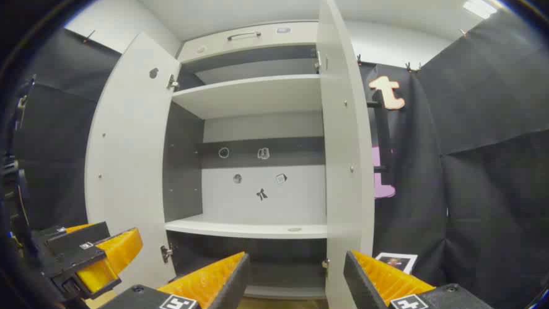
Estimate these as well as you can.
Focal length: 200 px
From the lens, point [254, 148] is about 76.5 cm away.
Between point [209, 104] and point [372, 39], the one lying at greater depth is point [372, 39].
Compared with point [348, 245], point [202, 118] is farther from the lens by 58.8 cm.
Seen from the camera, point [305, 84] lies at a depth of 54.2 cm.
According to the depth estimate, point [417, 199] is 80.4 cm from the camera.
